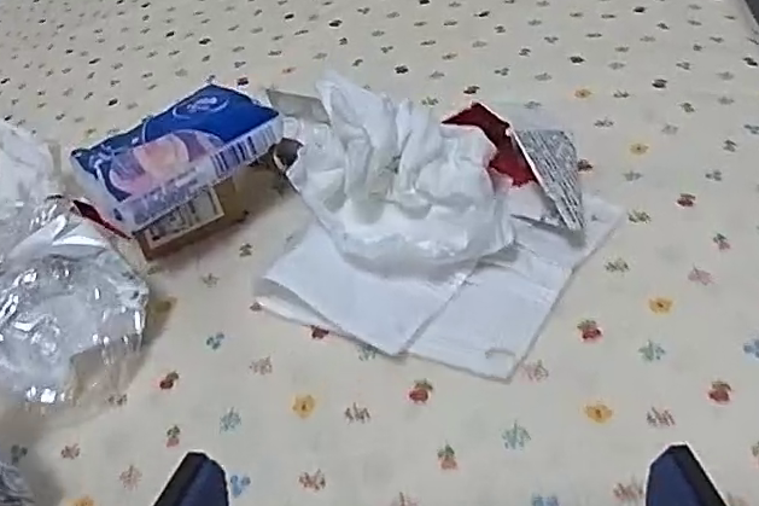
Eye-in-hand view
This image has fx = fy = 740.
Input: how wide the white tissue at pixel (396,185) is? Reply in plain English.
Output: Best guess: 56 millimeters.
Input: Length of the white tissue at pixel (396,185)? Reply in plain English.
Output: It measures roughly 80 millimeters.
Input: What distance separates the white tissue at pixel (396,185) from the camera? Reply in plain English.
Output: 253 millimeters from the camera.
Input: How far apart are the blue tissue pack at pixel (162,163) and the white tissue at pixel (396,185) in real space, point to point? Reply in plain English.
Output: Around 86 millimeters, point to point.
